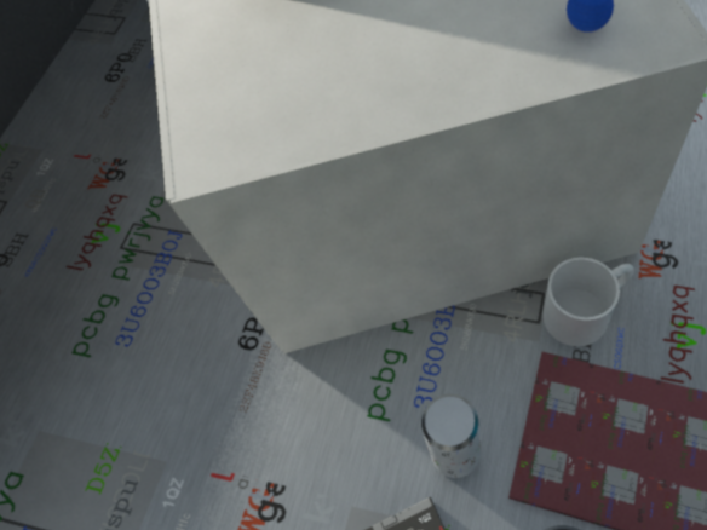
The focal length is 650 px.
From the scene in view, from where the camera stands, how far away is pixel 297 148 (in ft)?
1.726

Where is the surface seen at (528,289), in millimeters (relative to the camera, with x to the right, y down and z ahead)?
(215, 31, 781)

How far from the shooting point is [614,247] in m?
0.751

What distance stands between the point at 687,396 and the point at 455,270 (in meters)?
0.286

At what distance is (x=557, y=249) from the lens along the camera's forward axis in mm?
725

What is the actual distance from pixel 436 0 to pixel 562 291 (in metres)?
0.374

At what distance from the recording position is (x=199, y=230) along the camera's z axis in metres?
0.558

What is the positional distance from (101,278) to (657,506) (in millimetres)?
728

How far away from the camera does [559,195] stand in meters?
0.627

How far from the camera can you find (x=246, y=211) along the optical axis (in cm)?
54.8

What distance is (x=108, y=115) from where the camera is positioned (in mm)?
1048

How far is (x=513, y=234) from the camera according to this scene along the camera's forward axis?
67.3cm

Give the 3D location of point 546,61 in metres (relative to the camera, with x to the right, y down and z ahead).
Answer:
(0.161, -0.171, 0.526)

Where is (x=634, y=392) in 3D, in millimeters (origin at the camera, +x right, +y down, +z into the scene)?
(308, 141, 685)

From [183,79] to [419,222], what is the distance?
9.62 inches

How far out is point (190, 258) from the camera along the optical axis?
89.2 cm
